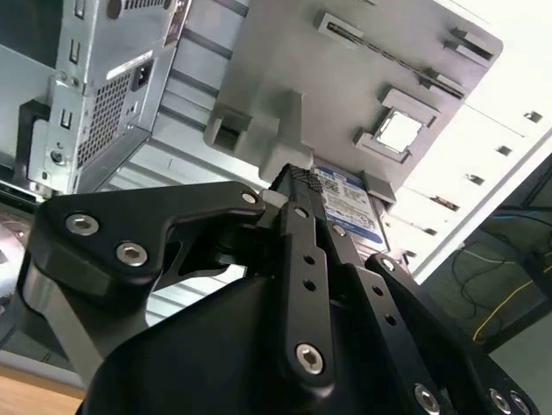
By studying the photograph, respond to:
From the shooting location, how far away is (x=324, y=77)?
327 millimetres

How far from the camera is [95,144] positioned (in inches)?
9.75

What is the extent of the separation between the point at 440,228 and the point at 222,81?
304 millimetres

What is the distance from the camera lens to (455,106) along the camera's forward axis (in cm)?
33.4

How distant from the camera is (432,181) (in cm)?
38.8

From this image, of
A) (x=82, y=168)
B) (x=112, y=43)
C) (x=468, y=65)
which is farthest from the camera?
(x=468, y=65)

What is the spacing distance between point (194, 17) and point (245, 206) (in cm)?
27.1

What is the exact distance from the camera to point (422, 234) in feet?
1.40

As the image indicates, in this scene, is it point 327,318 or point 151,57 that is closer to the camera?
point 327,318

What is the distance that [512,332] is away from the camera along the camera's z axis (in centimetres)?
167.1

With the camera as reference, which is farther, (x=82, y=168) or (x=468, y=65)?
(x=468, y=65)

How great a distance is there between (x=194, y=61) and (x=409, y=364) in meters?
0.33

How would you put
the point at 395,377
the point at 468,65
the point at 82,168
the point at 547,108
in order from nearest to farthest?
1. the point at 395,377
2. the point at 82,168
3. the point at 468,65
4. the point at 547,108

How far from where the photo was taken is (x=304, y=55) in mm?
318

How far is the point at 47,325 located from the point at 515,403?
0.11m

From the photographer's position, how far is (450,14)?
0.964 ft

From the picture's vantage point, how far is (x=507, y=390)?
0.08m

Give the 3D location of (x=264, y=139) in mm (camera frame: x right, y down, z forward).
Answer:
(-12, -71, 364)

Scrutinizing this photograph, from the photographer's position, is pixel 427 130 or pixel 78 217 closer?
pixel 78 217

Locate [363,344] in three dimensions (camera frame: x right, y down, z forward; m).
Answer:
(0.020, 0.032, 0.081)

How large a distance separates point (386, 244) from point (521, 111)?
20.6cm

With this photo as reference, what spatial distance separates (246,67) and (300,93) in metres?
0.06

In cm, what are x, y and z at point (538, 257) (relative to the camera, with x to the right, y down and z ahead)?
(109.0, 20.7, 143.1)
